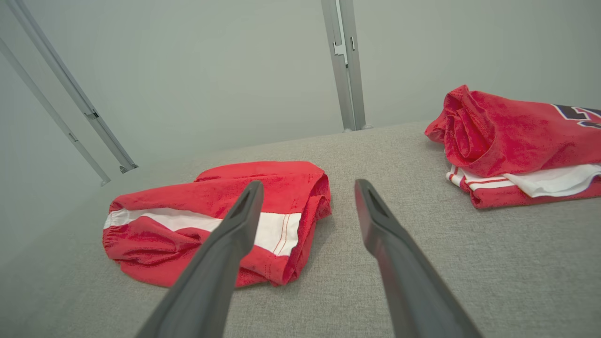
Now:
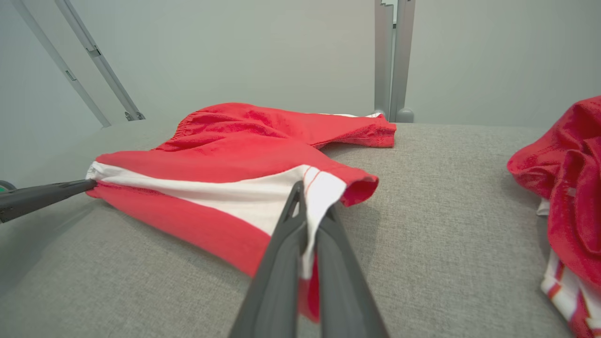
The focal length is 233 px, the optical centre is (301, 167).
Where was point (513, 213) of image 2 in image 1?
[432, 155]
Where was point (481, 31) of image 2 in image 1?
[406, 63]
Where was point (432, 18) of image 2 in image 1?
[371, 59]
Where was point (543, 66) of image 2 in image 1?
[453, 79]
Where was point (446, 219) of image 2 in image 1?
[398, 165]
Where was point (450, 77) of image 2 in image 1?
[393, 97]
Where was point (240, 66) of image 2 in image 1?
[232, 111]
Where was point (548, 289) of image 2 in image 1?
[449, 177]
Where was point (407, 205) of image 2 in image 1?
[376, 164]
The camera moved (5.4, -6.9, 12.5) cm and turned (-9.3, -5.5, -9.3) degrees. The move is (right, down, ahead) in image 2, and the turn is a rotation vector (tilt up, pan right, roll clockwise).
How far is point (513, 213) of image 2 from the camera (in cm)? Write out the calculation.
In image 1: (432, 155)
Lens distortion: too large to triangulate
Depth by eye ≈ 17.1 cm
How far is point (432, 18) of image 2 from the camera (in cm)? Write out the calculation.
In image 1: (371, 59)
Lens distortion: small
Corrected for the turn = (371, 59) rotated by (9.3, 5.5, 9.3) degrees = (427, 20)
Parallax in x = 427 − 432 = -5 px, too small to triangulate
Depth by eye ≈ 44.7 cm
